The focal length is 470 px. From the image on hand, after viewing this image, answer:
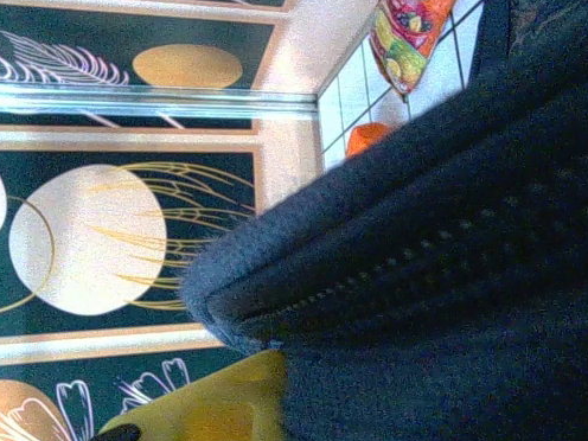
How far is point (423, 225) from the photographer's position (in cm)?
6.6

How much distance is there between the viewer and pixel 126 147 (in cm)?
82.4

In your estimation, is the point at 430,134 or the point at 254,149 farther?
the point at 254,149

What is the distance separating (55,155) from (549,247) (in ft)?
2.822

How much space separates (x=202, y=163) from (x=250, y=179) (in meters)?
0.094

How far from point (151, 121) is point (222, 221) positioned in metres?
0.223

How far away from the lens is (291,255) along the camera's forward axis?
7.3 cm

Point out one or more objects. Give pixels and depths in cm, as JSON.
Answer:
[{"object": "navy backpack fabric", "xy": [478, 269], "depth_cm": 6.9}]

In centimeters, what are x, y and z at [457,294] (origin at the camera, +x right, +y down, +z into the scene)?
(2.5, 1.1, 7.1)

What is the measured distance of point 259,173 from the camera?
879 mm

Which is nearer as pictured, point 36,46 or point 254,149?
point 36,46

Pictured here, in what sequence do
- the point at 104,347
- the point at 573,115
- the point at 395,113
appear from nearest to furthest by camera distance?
the point at 573,115
the point at 395,113
the point at 104,347

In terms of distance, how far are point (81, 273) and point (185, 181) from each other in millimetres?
233

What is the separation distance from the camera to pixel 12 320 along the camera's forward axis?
0.740m

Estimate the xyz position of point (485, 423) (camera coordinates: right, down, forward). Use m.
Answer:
(0.025, 0.026, 0.062)

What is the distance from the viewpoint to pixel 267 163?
88.6 cm

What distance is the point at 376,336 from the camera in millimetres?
76

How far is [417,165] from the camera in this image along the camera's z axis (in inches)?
2.46
